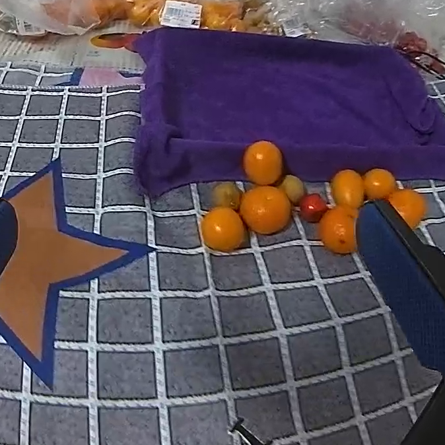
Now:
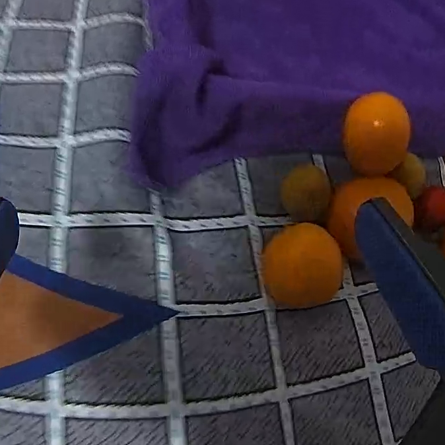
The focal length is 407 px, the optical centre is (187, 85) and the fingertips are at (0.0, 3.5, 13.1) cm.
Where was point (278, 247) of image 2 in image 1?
[207, 217]
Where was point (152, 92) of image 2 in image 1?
[142, 148]
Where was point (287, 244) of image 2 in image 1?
[211, 219]
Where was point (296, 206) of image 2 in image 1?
[219, 203]
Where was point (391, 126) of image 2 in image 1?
[268, 158]
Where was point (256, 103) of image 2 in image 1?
[194, 150]
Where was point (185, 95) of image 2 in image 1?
[158, 149]
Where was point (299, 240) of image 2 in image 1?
[218, 217]
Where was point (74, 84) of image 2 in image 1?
[103, 148]
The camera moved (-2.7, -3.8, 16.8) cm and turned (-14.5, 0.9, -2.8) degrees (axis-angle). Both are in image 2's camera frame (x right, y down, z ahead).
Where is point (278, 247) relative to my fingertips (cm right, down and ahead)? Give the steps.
Same point in image 1: (207, 217)
Lens distortion: noticeable, but triangulation still works here
Corrected for the turn = (207, 217) rotated by (14.5, -0.9, 2.8) degrees = (196, 110)
Disparity in y = 110 − 247 = -137 px
Pixels from centre = 110 − 85 = 25 px
Depth = (focal length × move down − pixels from centre × move ahead) / disparity = (407 × (-3.8) − 25 × 16.8) / (-137) = (-1546.6 − 420) / (-137) = -1966.6 / (-137) = 14.4 cm
Right of the camera ≈ 3.5 cm
Down from the camera ≈ 6.2 cm
From the fingertips = (right, down, depth) − fingertips = (3.5, 6.2, 14.4) − (0.0, 3.5, 13.1) = (3.5, 2.7, 1.3) cm
Would the fingertips close on that exact spot? no
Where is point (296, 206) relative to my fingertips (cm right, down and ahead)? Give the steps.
Same point in image 1: (219, 203)
Lens distortion: noticeable, but triangulation still works here
Corrected for the turn = (219, 203) rotated by (14.5, -0.9, 2.8) degrees = (208, 98)
Disparity in y = 98 − 206 = -108 px
Pixels from centre = 98 − 85 = 13 px
Depth = (focal length × move down − pixels from centre × move ahead) / disparity = (407 × (-3.8) − 13 × 16.8) / (-108) = (-1546.6 − 218.4) / (-108) = -1765 / (-108) = 16.3 cm
Right of the camera ≈ 4.6 cm
Down from the camera ≈ 5.2 cm
From the fingertips = (right, down, depth) − fingertips = (4.6, 5.2, 16.3) − (0.0, 3.5, 13.1) = (4.6, 1.7, 3.2) cm
Would the fingertips close on that exact spot? no
